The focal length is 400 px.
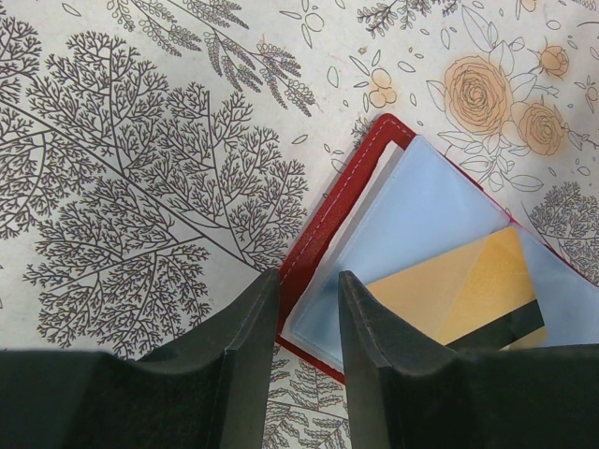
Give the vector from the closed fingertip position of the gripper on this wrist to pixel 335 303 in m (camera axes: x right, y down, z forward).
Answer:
(0.010, 0.010, 0.006)

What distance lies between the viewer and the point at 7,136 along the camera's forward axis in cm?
13.5

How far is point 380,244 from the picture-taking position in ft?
0.52

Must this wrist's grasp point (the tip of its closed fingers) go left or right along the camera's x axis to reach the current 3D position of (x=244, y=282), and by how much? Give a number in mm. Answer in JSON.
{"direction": "left", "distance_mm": 24}

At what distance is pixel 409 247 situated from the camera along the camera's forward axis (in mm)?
162

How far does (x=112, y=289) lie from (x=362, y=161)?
105 mm

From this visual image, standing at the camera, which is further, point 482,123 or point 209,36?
point 482,123

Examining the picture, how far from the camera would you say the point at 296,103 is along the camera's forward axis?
16.3cm

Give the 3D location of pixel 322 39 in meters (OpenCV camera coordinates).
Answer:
(0.010, -0.078, 0.169)

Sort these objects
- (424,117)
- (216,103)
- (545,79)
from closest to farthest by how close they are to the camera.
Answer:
(216,103) < (424,117) < (545,79)

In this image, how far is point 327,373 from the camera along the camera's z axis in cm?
15.6

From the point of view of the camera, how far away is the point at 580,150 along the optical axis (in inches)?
8.05

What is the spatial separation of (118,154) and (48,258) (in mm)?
42

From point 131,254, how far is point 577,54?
0.24 meters

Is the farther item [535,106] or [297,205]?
[535,106]

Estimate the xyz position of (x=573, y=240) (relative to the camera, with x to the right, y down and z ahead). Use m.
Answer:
(0.139, 0.008, 0.198)

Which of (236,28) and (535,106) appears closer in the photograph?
(236,28)

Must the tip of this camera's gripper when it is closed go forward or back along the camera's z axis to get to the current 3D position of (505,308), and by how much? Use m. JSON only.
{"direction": "forward", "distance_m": 0.020}

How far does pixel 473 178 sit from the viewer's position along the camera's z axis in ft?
0.60

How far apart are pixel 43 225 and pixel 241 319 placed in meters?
0.08

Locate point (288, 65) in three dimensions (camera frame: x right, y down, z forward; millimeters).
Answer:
(-4, -64, 164)

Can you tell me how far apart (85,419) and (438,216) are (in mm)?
155

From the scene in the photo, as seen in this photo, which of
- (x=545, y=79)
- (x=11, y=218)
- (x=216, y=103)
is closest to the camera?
(x=11, y=218)

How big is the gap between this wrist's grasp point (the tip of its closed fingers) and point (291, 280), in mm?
9

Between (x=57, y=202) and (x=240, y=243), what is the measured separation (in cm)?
6.2

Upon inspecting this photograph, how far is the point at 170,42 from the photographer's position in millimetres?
152

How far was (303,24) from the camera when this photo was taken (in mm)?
167
